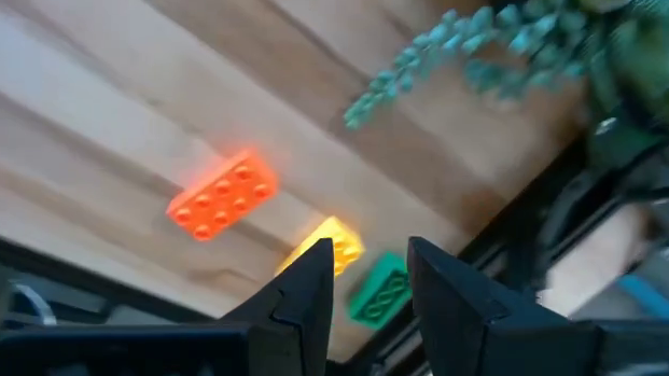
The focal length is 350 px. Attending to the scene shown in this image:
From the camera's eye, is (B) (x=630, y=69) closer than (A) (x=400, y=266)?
Yes

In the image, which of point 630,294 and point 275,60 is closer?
point 275,60

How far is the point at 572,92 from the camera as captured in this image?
9.97 inches

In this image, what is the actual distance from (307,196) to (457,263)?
7.05 inches

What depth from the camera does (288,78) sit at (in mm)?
217

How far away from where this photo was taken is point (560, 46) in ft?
0.535

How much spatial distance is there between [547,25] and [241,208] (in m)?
0.195

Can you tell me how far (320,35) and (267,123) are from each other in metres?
0.063

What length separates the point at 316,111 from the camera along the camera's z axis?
0.229 m

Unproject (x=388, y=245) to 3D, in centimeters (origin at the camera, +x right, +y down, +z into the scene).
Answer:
(4.5, 4.7, 28.9)

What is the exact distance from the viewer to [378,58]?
0.221 meters

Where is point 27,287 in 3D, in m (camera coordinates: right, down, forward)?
(-0.217, 0.070, 0.248)

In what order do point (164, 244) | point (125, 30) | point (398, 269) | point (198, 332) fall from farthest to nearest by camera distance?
point (398, 269) → point (164, 244) → point (125, 30) → point (198, 332)

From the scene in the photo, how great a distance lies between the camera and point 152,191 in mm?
235

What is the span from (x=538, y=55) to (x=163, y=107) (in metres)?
0.209

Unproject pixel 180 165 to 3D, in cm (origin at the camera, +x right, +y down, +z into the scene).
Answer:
(-10.1, -1.5, 23.0)

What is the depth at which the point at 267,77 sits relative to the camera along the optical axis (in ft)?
0.706

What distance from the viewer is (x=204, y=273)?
0.891 ft

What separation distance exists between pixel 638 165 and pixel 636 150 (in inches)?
0.51

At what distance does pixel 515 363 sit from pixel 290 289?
0.042 meters

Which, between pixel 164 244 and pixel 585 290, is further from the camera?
pixel 585 290

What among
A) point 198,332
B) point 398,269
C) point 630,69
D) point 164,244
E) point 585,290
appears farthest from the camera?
point 585,290

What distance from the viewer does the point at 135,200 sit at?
0.236 m
